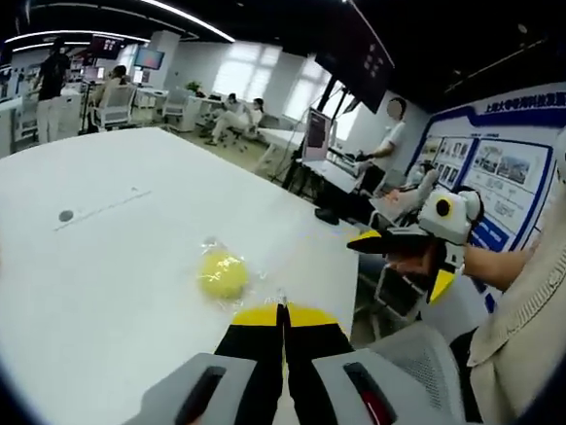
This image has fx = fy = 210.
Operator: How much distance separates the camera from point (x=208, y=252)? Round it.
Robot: About 15 in
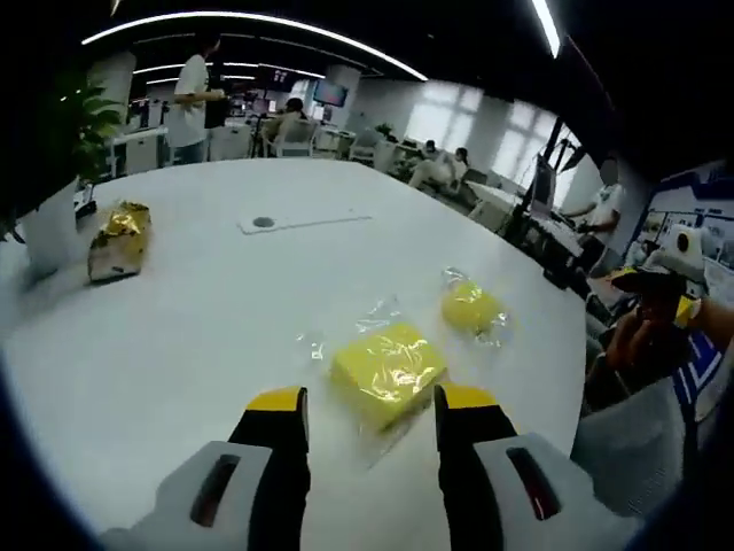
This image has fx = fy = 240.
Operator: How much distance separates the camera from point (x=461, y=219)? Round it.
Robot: About 31 in
